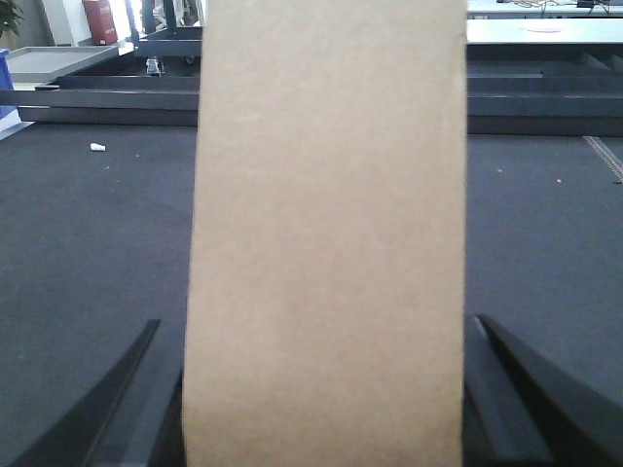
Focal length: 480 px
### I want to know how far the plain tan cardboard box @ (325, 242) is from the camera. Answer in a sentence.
The plain tan cardboard box @ (325, 242) appears at a camera distance of 8.2 centimeters.

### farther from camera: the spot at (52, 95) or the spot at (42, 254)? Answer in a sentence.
From the camera's viewpoint, the farther of the spot at (52, 95) and the spot at (42, 254) is the spot at (52, 95).

